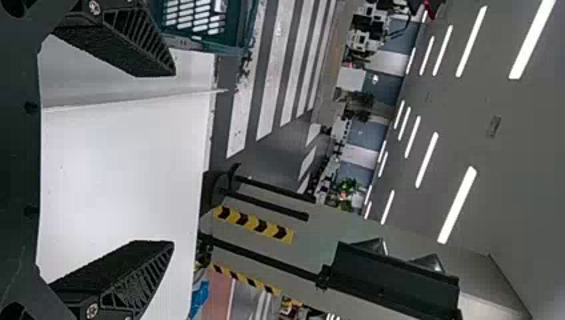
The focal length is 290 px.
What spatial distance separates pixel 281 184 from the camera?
5.56 meters

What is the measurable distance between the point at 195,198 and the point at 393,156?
10725mm

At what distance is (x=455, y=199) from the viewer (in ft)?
13.71

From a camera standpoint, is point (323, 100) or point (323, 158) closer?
point (323, 100)

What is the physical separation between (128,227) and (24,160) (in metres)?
0.45

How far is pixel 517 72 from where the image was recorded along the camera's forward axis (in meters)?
3.36

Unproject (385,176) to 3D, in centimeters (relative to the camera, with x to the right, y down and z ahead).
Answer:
(391.0, 68.4, 1095.3)

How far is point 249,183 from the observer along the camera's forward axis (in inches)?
121.22

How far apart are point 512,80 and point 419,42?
34.390 ft

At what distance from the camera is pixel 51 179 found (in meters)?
0.36

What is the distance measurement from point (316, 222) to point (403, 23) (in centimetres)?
1332.6

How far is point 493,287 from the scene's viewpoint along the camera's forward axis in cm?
241.1

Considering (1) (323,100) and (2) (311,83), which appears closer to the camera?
(2) (311,83)

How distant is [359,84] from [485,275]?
7016 millimetres

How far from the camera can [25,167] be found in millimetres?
127

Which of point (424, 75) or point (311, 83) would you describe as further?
point (424, 75)

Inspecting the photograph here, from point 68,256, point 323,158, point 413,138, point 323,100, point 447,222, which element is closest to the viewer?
point 68,256

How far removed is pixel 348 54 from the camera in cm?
950.3

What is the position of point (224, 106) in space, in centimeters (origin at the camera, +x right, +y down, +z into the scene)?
(-48.9, -44.4, 243.4)

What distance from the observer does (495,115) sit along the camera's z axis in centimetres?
366.4

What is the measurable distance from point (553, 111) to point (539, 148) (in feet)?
1.15

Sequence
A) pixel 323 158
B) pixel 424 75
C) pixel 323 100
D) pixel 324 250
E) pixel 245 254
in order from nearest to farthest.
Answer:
pixel 245 254 → pixel 324 250 → pixel 323 100 → pixel 424 75 → pixel 323 158

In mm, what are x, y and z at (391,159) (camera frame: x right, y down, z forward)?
(4157, 25, 11071)
